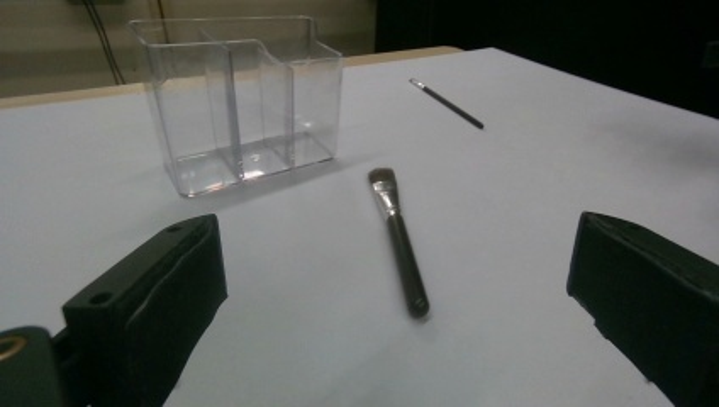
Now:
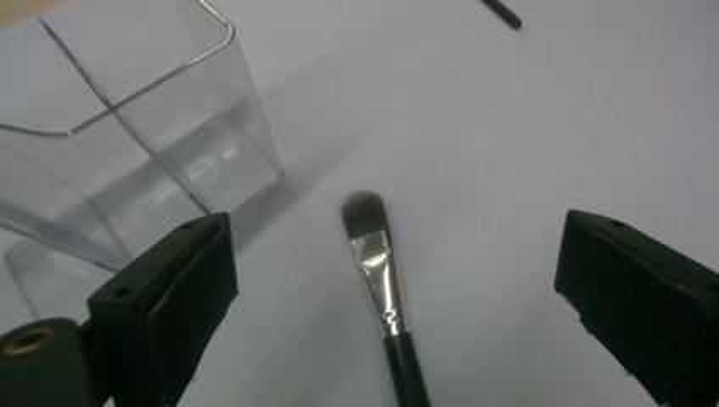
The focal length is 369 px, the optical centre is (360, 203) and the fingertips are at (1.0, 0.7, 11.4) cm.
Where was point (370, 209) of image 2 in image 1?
[385, 173]
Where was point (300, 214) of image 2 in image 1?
[342, 175]
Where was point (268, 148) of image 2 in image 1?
[331, 147]
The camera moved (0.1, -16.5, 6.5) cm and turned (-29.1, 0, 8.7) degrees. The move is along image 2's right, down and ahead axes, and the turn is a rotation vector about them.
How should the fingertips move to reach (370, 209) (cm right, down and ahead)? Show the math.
Same point in image 1: (385, 173)
Lens distortion: small
With the camera's turn undone = (385, 173) rotated by (29.1, 0, -8.7) degrees = (368, -47)
Parallax in y = -47 - 209 = -256 px
Pixels from centre = -47 - 203 = -250 px
Depth = (focal length * move down - pixels from centre * move ahead) / parallax = (369 * (-16.5) - (-250) * 6.5) / (-256) = (-6088.5 - (-1625)) / (-256) = -4463.5 / (-256) = 17.4 cm
Right of the camera = (x - centre x) * depth / focal length = (370 - 360) * 17.4 / 369 = 0.5 cm
Down from the camera = (y - centre y) * depth / focal length = (209 - 203) * 17.4 / 369 = 0.3 cm
From the fingertips = (right, down, depth) - fingertips = (0.5, 0.3, 17.4) - (1.0, 0.7, 11.4) = (-0.5, -0.4, 6.0) cm
If I closed now, would that point be between the fingertips? no
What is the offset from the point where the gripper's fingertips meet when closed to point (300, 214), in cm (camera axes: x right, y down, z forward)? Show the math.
Same point in image 1: (342, 175)
Lens distortion: small
With the camera's turn undone = (342, 175) rotated by (29.1, 0, -8.7) degrees = (317, -36)
Parallax in y = -36 - 214 = -250 px
Pixels from centre = -36 - 203 = -239 px
Depth = (focal length * move down - pixels from centre * move ahead) / parallax = (369 * (-16.5) - (-239) * 6.5) / (-250) = (-6088.5 - (-1553.5)) / (-250) = -4535 / (-250) = 18.1 cm
Right of the camera = (x - centre x) * depth / focal length = (300 - 360) * 18.1 / 369 = -2.9 cm
Down from the camera = (y - centre y) * depth / focal length = (214 - 203) * 18.1 / 369 = 0.5 cm
From the fingertips = (right, down, depth) - fingertips = (-2.9, 0.5, 18.1) - (1.0, 0.7, 11.4) = (-3.9, -0.2, 6.7) cm
If I closed now, would that point be between the fingertips? no
